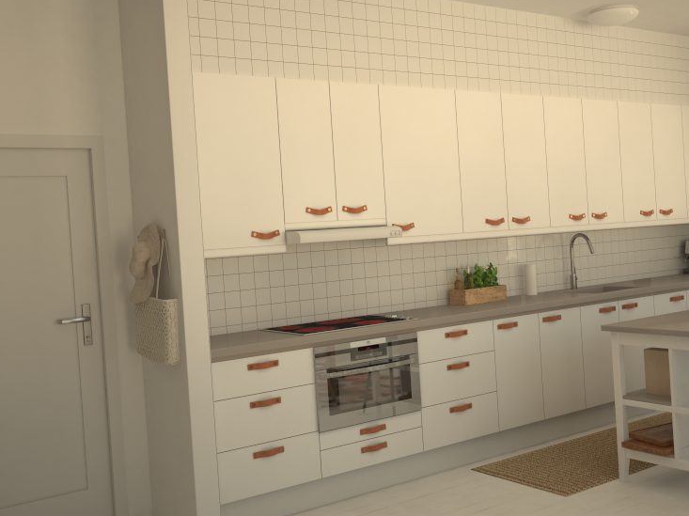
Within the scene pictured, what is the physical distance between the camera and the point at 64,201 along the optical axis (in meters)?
4.33

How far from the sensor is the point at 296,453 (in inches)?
171

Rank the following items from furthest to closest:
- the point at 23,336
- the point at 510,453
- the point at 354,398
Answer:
1. the point at 510,453
2. the point at 354,398
3. the point at 23,336

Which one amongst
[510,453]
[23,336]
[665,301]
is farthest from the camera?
[665,301]

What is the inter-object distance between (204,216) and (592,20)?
3.15 m

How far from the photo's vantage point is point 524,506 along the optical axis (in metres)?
4.24

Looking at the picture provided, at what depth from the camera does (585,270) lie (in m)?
6.40

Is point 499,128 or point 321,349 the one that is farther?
point 499,128

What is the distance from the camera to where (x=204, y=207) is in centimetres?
434

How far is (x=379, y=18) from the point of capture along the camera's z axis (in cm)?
496

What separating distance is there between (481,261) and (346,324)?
1480mm

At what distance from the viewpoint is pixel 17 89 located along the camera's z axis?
13.7 ft

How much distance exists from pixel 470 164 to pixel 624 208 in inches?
61.4

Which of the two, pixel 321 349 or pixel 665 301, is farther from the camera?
pixel 665 301

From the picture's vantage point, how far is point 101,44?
4398 millimetres

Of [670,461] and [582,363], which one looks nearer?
[670,461]

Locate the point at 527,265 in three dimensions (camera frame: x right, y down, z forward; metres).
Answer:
(1.31, 0.05, 5.91)

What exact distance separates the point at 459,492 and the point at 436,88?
2.42m

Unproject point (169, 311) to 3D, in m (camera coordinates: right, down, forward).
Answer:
(-0.82, 0.25, 3.99)

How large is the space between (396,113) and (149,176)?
157 centimetres

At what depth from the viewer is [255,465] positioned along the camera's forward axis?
4227 mm

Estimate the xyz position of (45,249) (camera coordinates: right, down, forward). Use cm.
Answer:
(-149, -4, 427)

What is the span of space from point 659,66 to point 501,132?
6.10ft
